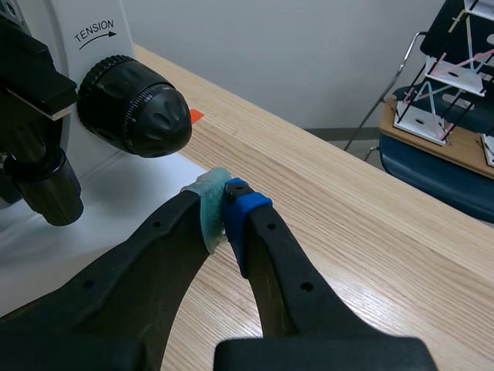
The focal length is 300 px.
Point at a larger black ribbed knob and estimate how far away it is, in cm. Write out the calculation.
Location: (129, 104)
Edges: (85, 78), (187, 142)
Size in pixels = sqrt((187 - 85)^2 + (142 - 78)^2) = 120 px
Real size ≈ 6.7 cm
Depth = focal length * real size / size in pixels = 300 * 6.7 / 120 = 16.8 cm
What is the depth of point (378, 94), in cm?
121.6
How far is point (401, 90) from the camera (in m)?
1.02
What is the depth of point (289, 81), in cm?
115.7
